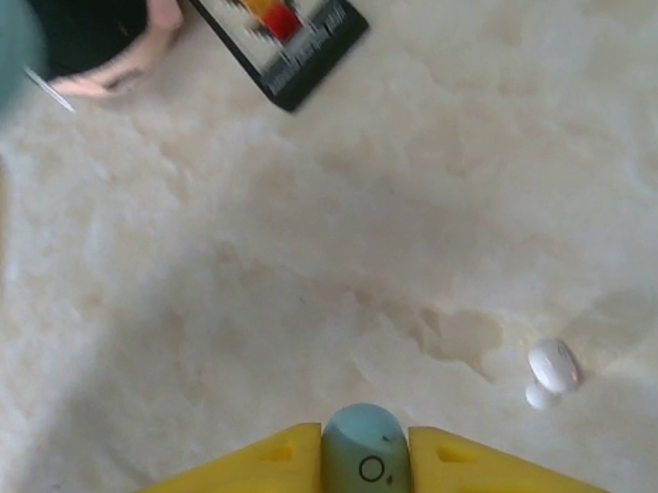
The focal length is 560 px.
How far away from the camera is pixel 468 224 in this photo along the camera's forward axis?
253mm

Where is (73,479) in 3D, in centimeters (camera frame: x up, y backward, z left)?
(-14.9, -36.0, 16.2)

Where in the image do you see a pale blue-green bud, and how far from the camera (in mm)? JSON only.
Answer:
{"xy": [365, 478], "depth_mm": 85}

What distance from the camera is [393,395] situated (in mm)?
257

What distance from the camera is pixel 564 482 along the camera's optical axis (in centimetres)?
6.9

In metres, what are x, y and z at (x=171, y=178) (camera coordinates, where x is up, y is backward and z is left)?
(0.044, -0.364, 0.101)

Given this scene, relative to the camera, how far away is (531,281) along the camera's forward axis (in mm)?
234

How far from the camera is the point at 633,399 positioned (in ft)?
0.675

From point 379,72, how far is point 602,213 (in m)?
0.137

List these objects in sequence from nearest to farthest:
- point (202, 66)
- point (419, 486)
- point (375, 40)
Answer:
point (419, 486)
point (375, 40)
point (202, 66)

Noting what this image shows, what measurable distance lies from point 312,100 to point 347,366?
149mm

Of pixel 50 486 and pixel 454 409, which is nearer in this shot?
pixel 454 409

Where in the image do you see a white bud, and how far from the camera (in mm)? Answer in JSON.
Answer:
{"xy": [553, 366], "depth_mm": 211}

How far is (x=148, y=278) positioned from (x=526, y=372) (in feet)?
0.780

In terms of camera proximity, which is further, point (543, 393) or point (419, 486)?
point (543, 393)

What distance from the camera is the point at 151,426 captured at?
1.095ft

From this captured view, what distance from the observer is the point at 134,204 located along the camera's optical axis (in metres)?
0.378

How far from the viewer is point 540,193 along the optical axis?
0.238 meters

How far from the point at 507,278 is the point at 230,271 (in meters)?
0.159
